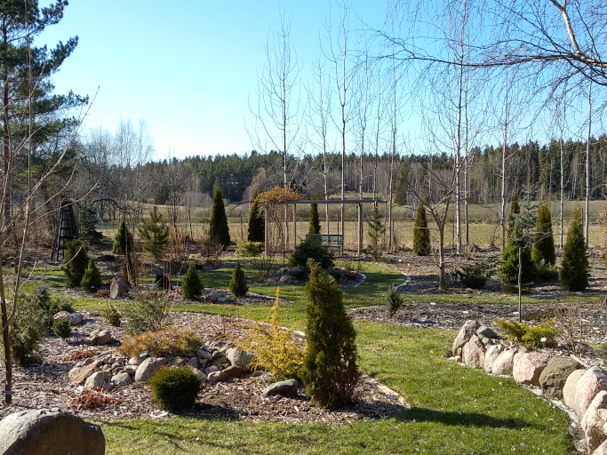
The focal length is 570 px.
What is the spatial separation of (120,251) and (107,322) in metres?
9.81

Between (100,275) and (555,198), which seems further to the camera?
(555,198)

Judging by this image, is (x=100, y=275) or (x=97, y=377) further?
(x=100, y=275)

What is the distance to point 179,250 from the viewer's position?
1680 cm

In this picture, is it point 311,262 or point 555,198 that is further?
point 555,198

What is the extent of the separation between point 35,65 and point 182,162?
166 feet

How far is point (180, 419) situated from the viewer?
5.88 meters

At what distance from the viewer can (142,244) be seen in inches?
840

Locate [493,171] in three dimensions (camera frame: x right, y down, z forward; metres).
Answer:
(11.69, -3.39, 36.40)

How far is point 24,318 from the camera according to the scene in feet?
26.0

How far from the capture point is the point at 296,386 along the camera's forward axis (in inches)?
255

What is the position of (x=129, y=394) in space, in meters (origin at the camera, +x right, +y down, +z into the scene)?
(-2.10, 2.01, 6.72)

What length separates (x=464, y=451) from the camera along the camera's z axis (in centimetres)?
480

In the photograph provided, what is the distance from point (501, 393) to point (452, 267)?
12.9 m

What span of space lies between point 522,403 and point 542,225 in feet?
41.2

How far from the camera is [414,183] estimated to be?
2200cm

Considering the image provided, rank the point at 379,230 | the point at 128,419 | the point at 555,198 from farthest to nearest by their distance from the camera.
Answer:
the point at 555,198 → the point at 379,230 → the point at 128,419

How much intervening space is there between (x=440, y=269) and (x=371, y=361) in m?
7.91

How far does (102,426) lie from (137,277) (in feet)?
17.8

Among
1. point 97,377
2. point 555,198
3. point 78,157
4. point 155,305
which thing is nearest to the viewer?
point 97,377

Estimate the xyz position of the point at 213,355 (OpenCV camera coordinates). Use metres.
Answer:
(-1.27, 1.80, 7.94)

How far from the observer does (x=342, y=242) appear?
2212 cm

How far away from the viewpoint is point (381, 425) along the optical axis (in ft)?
17.9
